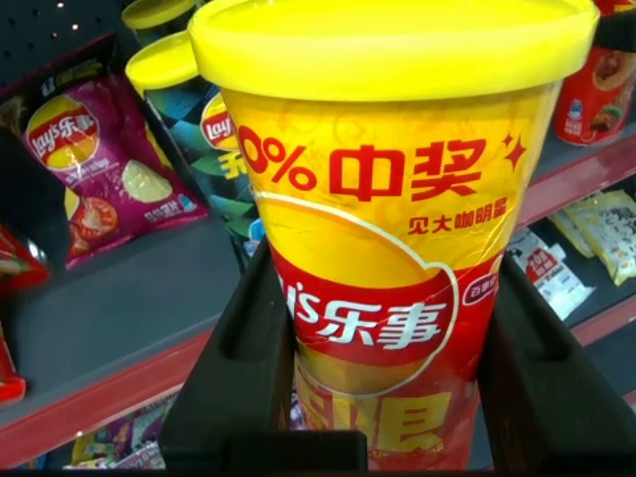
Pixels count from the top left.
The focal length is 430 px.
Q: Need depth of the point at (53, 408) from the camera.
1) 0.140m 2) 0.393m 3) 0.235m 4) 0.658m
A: 2
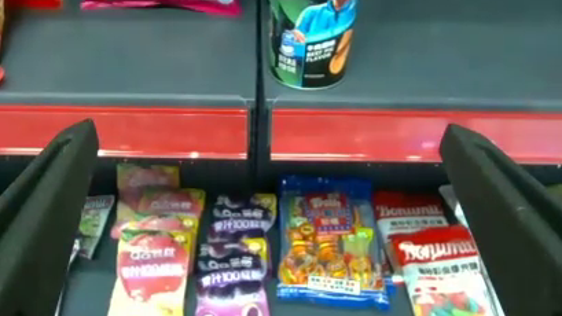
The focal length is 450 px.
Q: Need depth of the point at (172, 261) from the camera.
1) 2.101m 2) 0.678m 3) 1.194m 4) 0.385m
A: 2
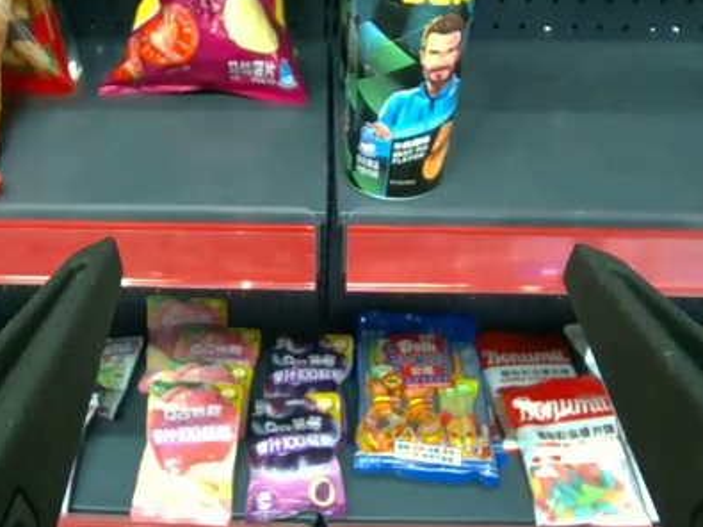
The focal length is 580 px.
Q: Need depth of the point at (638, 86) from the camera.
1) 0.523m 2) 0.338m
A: 1
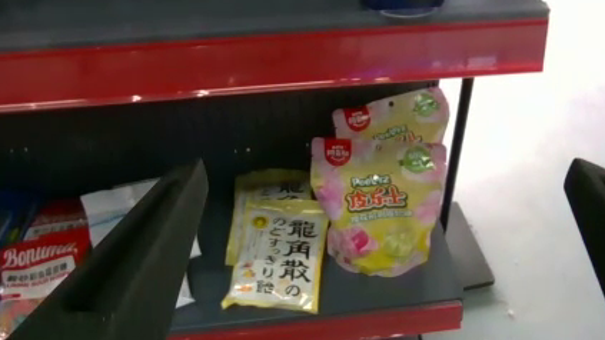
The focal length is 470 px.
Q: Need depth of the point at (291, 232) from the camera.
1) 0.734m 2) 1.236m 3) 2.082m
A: 1
